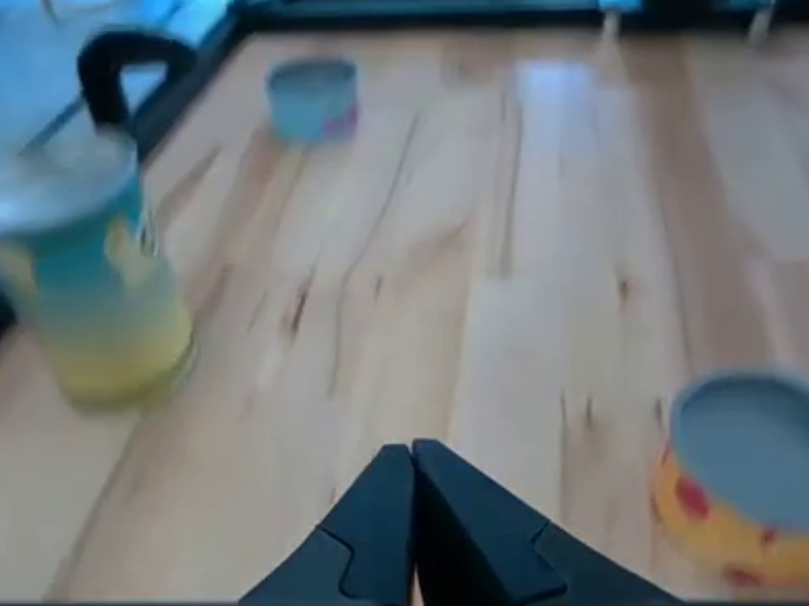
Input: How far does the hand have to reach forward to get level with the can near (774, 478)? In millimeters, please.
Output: 89
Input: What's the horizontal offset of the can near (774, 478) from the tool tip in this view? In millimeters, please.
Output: 126 right
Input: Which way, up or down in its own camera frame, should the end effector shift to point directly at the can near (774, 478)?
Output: down
